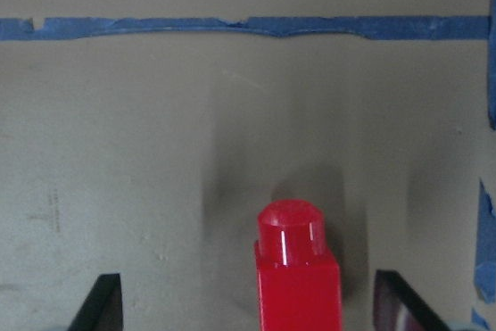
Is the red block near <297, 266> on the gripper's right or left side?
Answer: right
